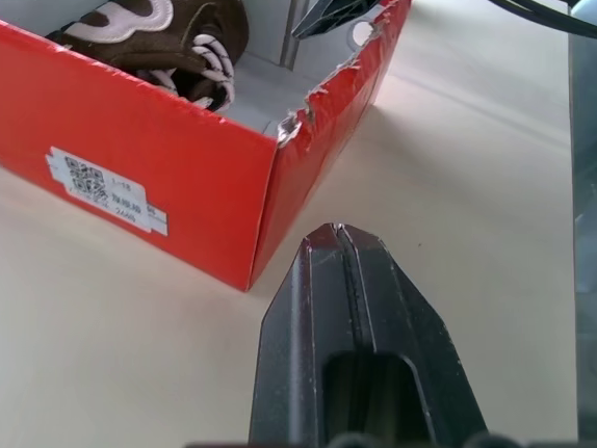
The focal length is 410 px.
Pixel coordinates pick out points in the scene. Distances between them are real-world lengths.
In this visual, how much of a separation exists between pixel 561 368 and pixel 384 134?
164 millimetres

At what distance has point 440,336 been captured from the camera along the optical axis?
62mm

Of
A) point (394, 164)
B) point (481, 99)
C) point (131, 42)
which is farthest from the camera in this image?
point (481, 99)

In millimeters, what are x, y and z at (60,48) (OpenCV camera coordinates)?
(-80, -60, 137)

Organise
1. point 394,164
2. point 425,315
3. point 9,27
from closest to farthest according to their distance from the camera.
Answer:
point 425,315, point 9,27, point 394,164

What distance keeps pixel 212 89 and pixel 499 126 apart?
0.215 m

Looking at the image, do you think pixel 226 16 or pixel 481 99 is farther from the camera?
pixel 481 99

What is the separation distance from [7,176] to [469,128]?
0.937ft

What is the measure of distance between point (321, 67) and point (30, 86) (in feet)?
0.595

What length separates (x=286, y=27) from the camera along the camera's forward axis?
274 millimetres

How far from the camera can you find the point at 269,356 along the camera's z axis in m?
0.064

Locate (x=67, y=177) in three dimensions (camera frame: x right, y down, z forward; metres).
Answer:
(-0.103, -0.021, 0.181)

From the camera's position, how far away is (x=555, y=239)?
0.761 ft

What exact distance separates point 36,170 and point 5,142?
0.018 meters

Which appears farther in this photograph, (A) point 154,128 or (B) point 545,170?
(B) point 545,170

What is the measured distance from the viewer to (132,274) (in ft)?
0.558

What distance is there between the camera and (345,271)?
0.070 metres

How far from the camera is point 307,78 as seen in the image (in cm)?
28.9

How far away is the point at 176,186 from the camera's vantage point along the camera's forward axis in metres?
0.154

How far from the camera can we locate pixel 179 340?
155mm

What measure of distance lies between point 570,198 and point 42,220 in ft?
0.984

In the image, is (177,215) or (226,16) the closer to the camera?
(177,215)

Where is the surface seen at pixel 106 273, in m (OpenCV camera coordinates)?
(-0.079, 0.021, 0.169)
